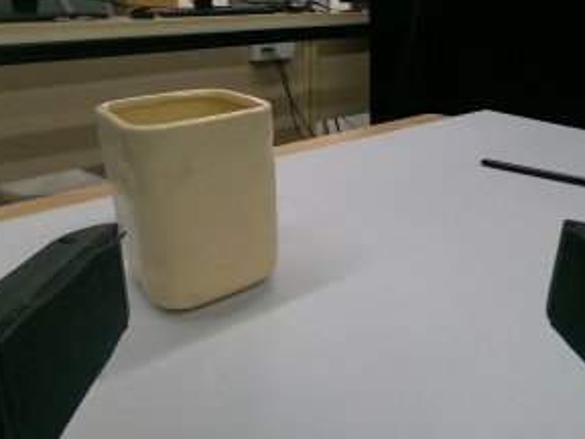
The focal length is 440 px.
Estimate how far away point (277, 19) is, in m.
1.484
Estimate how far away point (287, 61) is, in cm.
165.5
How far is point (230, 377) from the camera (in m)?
0.209
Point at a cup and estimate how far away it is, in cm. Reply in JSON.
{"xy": [185, 139], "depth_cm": 21.0}
